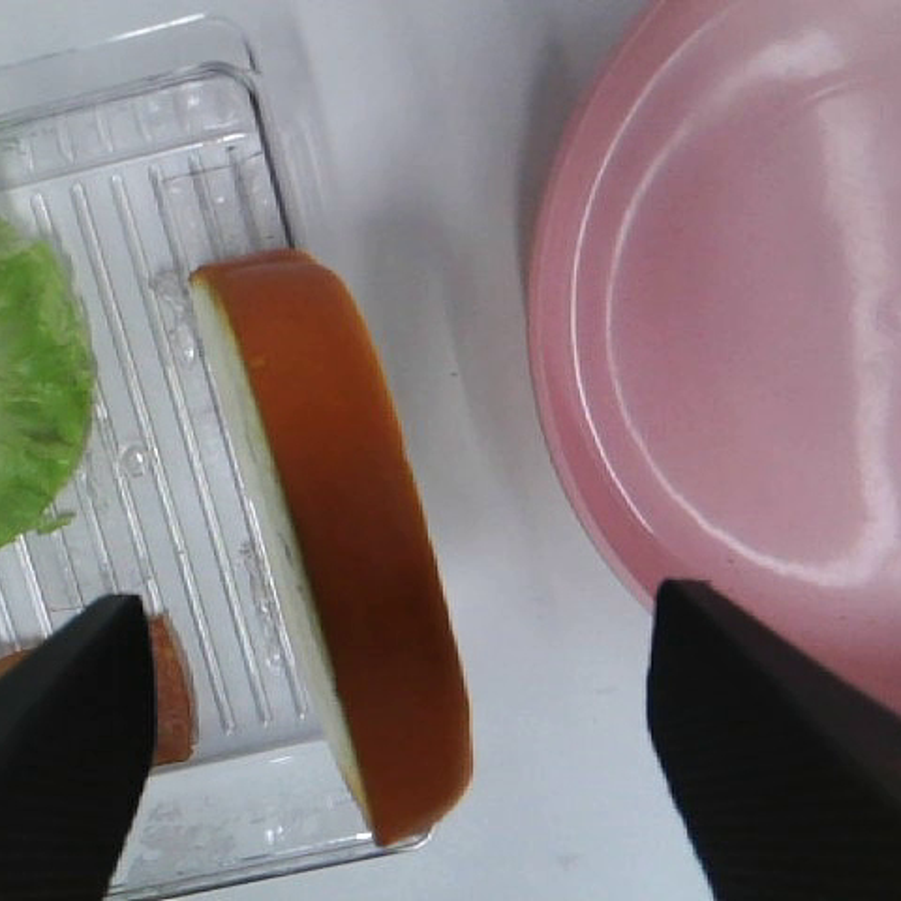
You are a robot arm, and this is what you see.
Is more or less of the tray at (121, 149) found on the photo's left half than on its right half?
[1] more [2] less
1
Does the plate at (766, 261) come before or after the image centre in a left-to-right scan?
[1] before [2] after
2
